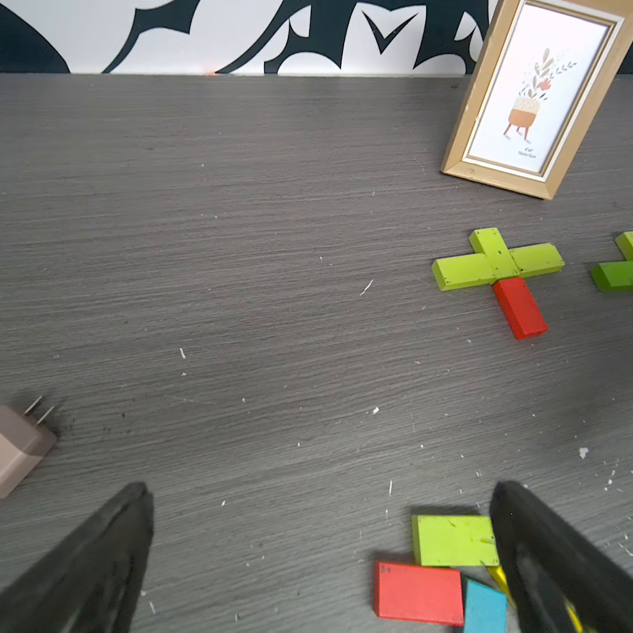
The off-center distance of the red block at (417, 594) from the gripper centerline is 71 mm right.
In camera coordinates, the red block at (417, 594) has a depth of 245 mm.
For pointing at the red block at (417, 594), the required shift in the wrist image is down.
In the gripper's forward direction, the gap from the tips to the pink plug adapter measures 117 mm.
The pink plug adapter lies to the gripper's left.
